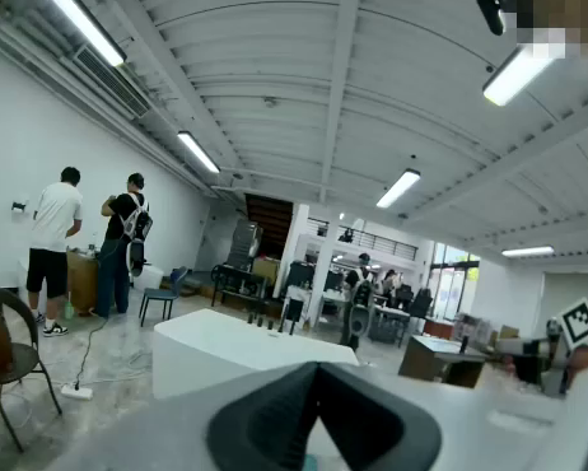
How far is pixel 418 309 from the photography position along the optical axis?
413.7cm

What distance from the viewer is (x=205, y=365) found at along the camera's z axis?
3.430ft

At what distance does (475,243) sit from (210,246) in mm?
7599

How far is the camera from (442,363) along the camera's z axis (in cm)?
147.4

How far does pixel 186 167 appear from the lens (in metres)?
4.228

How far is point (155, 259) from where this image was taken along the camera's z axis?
424.9 cm

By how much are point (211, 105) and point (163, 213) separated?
3.004 m

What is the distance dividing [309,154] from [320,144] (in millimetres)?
369

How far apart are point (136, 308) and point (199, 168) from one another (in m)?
3.390

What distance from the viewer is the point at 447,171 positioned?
2302mm

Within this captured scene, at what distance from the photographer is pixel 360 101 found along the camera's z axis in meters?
1.858

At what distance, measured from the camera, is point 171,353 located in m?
1.097

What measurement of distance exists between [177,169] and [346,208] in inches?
154.85

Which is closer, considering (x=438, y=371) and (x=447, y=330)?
(x=438, y=371)

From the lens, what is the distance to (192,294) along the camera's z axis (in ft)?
13.990

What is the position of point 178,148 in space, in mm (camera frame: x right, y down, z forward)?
(-2462, -1930, 3791)

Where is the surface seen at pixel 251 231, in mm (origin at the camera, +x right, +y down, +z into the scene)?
(-1099, -128, 4972)

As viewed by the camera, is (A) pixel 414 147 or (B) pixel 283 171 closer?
(A) pixel 414 147

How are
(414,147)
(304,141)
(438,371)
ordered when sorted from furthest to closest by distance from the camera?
(304,141) > (414,147) > (438,371)

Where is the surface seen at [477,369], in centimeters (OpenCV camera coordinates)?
(209.7, 144.8, 128.1)

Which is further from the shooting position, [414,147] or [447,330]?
[447,330]

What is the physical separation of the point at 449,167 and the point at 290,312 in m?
3.736

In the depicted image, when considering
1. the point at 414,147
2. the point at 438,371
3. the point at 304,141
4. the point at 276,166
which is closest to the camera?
the point at 438,371
